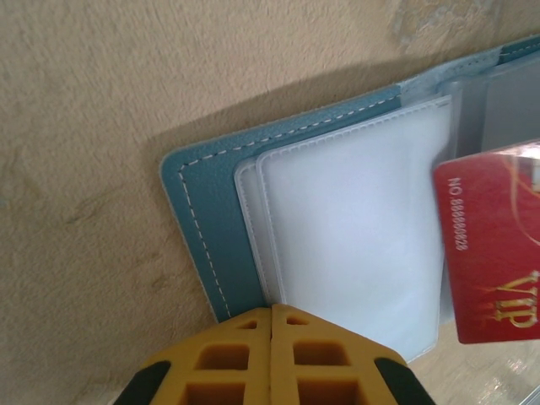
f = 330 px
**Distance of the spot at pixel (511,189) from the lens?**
~8.9 centimeters

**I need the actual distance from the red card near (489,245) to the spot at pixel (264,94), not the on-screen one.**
~8.2 centimeters

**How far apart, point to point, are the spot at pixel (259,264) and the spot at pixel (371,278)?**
~3.8 centimeters

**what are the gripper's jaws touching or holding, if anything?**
looks like the edge of the wallet

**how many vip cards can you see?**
just one

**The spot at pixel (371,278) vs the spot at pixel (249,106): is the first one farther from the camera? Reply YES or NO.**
YES

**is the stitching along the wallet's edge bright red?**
no, it's a pale whitish colour

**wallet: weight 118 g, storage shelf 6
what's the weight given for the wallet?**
the wallet's weight is given as 118 g.

